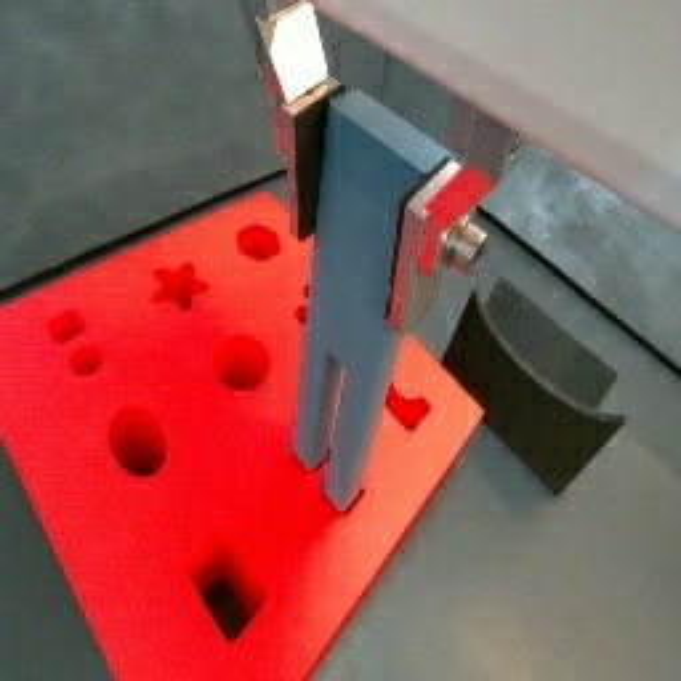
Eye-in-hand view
Q1. Which has the lower depth value, pixel column 230, row 373 or pixel column 328, row 488? Reply in plain English.
A1. Of pixel column 230, row 373 and pixel column 328, row 488, the shallower in depth is pixel column 328, row 488.

Q2. need distance pixel column 57, row 206 to pixel column 328, row 488
Reply in plain English.
A2. Taking depth into account, pixel column 57, row 206 and pixel column 328, row 488 are 27.7 cm apart.

Q3. What's the camera depth reading for pixel column 360, row 299? Reply in plain English.
A3. The z-distance from the camera to pixel column 360, row 299 is 15.0 cm.

